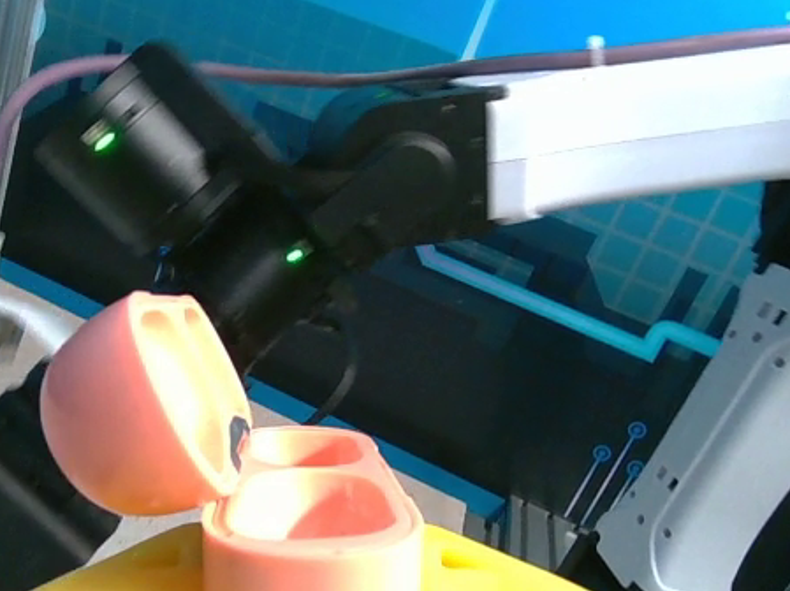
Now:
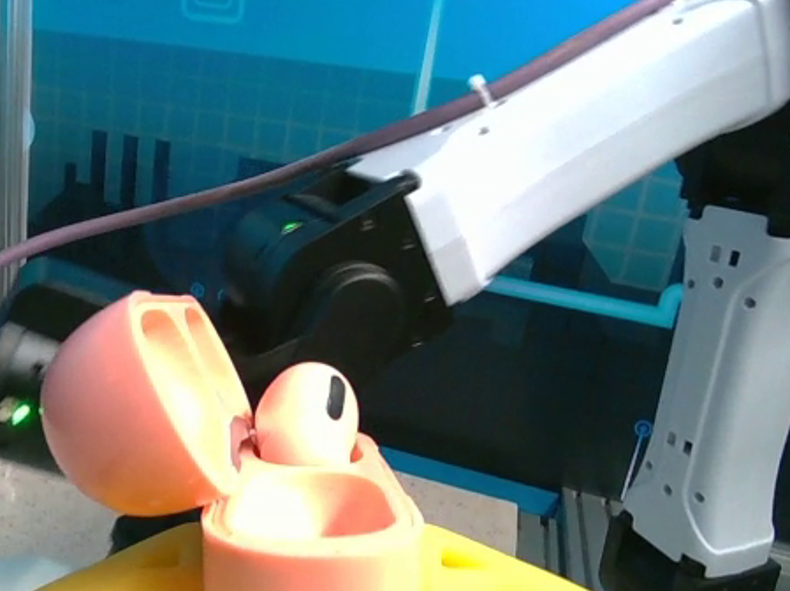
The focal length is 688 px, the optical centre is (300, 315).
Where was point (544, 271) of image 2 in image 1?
[541, 282]
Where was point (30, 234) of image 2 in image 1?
[21, 134]
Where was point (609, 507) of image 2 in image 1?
[552, 521]
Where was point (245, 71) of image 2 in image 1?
[281, 11]
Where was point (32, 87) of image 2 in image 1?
out of view
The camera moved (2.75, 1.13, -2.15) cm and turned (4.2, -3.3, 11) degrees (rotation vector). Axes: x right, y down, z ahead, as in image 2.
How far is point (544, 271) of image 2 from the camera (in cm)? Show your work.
Match in image 1: (541, 282)
Lens distortion: small
Without the rotation = (541, 282) rotated by (-4.2, 3.3, -11) degrees = (579, 282)
Disparity in x = 579 - 544 = 35 px
Pixels from centre = 579 - 300 = 279 px
Depth = (focal length × move right - pixels from centre × move ahead) / disparity = (688 × 2.75 - 279 × (-2.15)) / 35 = (1892 - (-599.85)) / 35 = 2491.85 / 35 = 71.2 cm
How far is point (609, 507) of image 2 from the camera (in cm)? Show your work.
Match in image 1: (552, 521)
Lens distortion: small
Without the rotation = (552, 521) rotated by (-4.2, 3.3, -11) degrees = (646, 524)
Disparity in x = 646 - 609 = 37 px
Pixels from centre = 646 - 300 = 346 px
Depth = (focal length × move right - pixels from centre × move ahead) / disparity = (688 × 2.75 - 346 × (-2.15)) / 37 = (1892 - (-743.9)) / 37 = 2635.9 / 37 = 71.2 cm
